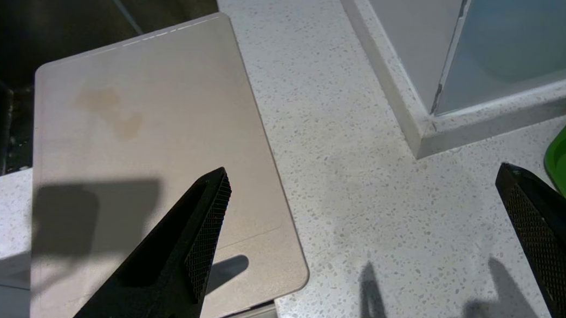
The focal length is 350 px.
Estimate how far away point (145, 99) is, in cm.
41.3
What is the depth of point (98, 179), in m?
0.370
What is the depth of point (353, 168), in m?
0.357
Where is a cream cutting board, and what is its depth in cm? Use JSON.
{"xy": [137, 153], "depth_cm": 38.0}
